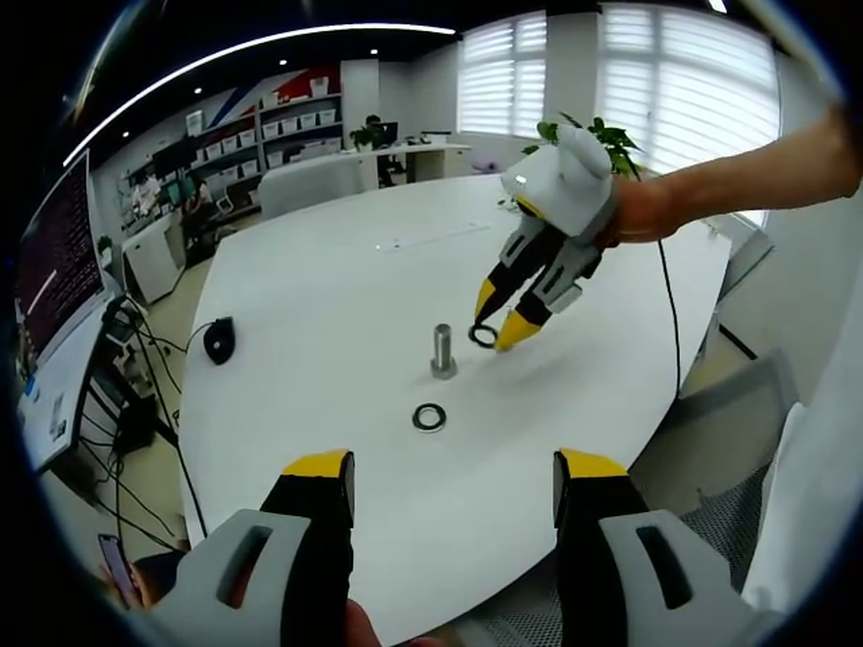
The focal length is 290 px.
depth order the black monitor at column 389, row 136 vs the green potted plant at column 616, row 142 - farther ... The black monitor
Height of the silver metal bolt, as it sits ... 7 cm
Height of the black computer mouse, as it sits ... 3 cm
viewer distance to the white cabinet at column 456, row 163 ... 300 cm
